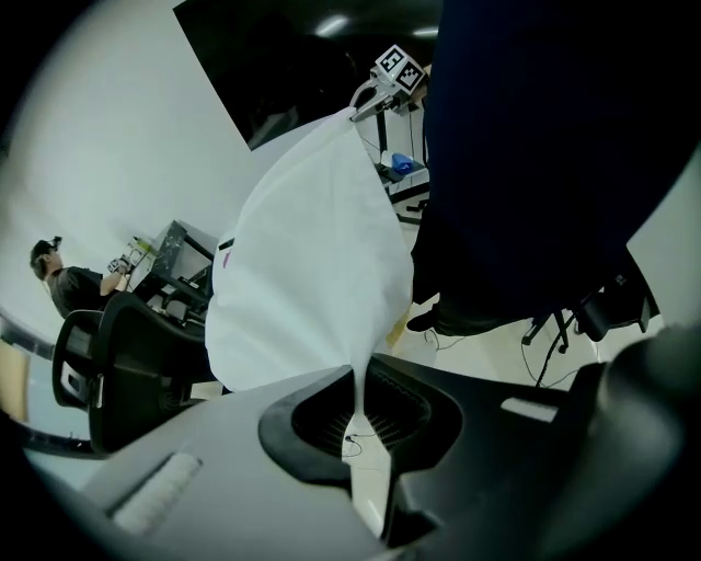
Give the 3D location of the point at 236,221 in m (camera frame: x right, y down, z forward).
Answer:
(-0.929, -0.438, 1.133)

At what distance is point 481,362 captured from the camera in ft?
2.67

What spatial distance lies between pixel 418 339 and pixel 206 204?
5.677 ft

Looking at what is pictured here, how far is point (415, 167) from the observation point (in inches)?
33.06

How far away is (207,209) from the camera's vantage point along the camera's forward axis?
946 mm

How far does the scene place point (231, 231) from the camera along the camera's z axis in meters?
1.09

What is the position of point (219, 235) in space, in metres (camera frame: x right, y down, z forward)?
(-1.108, -0.347, 1.148)

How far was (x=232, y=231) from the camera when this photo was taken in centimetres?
108.8

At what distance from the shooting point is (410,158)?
837 millimetres

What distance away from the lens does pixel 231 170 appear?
0.83 m

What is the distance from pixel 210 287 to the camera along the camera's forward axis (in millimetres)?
1104

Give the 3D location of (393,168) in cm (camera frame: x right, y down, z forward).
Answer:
(24.2, -63.3, 85.2)

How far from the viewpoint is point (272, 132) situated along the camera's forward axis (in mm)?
493
